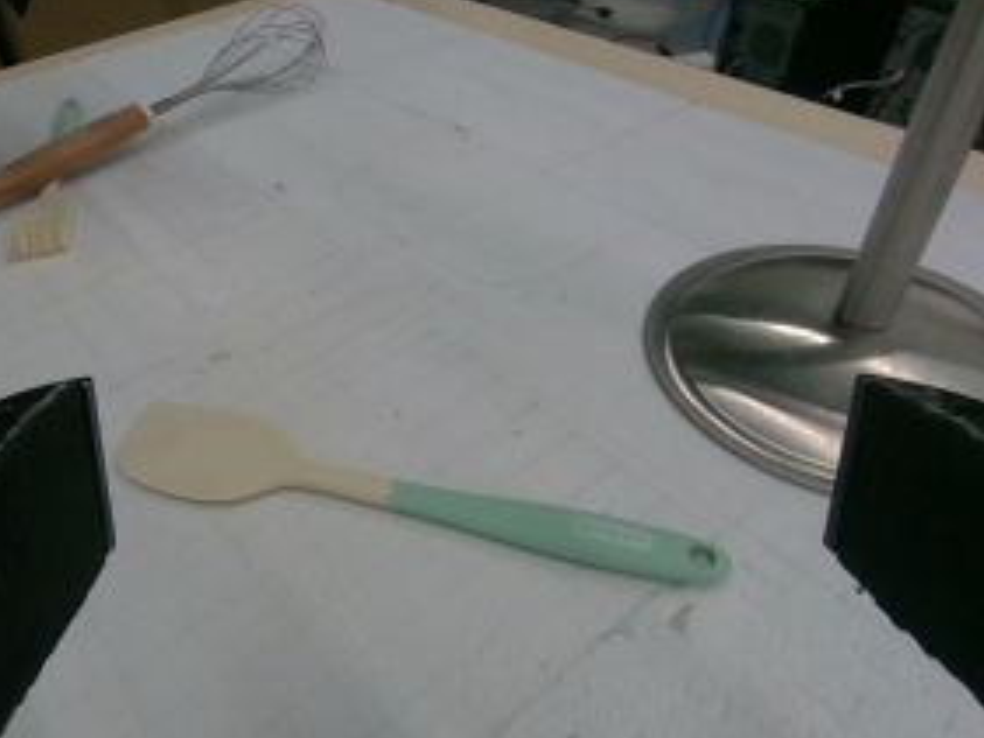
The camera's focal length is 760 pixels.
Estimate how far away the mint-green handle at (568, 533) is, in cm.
23.0
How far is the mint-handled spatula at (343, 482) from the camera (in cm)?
25.9
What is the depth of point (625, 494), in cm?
25.0
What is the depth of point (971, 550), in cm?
7.0
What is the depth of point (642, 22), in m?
2.36
